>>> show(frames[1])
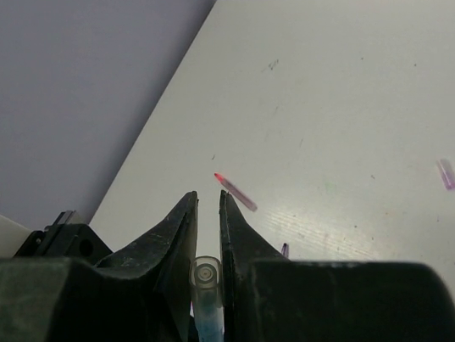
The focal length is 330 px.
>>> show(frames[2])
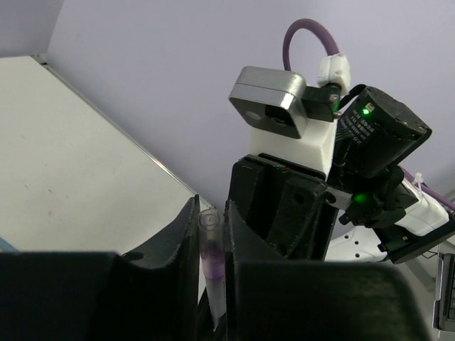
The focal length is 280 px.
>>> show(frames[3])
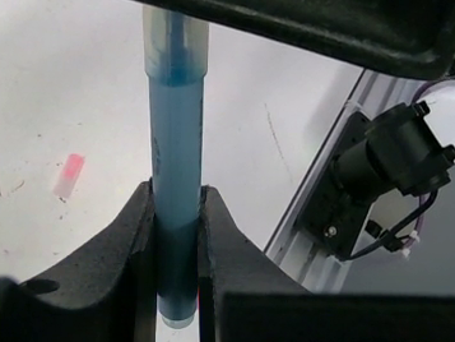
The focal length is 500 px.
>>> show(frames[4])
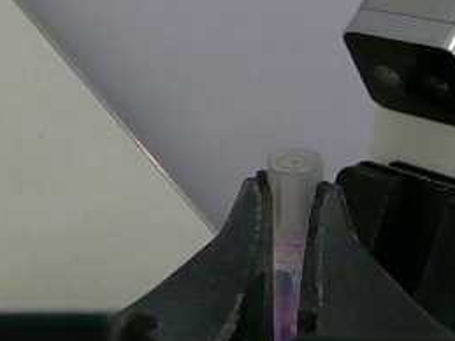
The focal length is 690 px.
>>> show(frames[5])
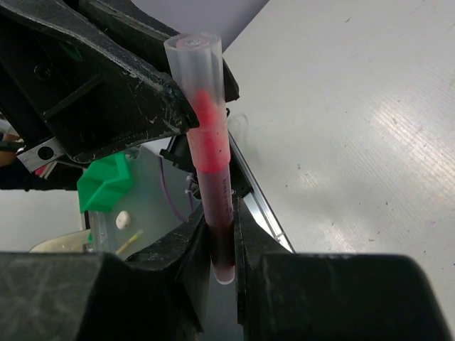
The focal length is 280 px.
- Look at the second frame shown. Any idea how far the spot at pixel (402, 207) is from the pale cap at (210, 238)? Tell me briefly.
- Estimated: 9.5 in.
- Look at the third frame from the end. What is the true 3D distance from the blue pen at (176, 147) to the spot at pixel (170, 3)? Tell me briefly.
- Around 1.6 in.
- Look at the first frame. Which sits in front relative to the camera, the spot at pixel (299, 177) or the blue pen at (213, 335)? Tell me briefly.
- The blue pen at (213, 335), by the look of it.
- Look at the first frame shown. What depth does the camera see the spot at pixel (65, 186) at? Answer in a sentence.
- The depth is 26.4 in.
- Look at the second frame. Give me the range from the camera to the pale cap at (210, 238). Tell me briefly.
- Estimated at 5.3 in.
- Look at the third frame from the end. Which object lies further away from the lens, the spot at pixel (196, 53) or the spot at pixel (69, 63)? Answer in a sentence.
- The farther one is the spot at pixel (69, 63).
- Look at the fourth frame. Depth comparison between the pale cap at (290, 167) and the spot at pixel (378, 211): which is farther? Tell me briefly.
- the spot at pixel (378, 211)
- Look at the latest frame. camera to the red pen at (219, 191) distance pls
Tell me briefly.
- Looks like 3.8 in.
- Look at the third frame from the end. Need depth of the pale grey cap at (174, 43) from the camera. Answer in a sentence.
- The camera is 3.6 in from the pale grey cap at (174, 43).
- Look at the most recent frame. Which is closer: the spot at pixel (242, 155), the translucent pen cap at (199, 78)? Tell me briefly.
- Going with the translucent pen cap at (199, 78).
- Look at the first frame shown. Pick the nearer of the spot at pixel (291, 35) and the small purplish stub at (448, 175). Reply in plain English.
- The small purplish stub at (448, 175), by the look of it.
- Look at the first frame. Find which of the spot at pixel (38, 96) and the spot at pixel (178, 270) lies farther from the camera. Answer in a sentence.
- It's the spot at pixel (38, 96).
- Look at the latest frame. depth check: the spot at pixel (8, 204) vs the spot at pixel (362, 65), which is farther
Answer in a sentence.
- The spot at pixel (8, 204) is further.
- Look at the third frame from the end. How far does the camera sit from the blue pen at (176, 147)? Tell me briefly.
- Estimated at 4.2 in.
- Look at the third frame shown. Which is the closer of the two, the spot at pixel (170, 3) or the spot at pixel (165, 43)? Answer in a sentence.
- I'd say the spot at pixel (170, 3).
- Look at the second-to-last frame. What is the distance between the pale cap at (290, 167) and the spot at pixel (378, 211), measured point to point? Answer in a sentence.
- The distance is about 3.0 in.
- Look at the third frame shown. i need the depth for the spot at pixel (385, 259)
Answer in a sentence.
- That's 23.0 in.
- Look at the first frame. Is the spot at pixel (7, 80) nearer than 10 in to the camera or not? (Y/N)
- N
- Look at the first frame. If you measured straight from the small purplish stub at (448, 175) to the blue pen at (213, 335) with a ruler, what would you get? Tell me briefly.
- approx 16.4 in
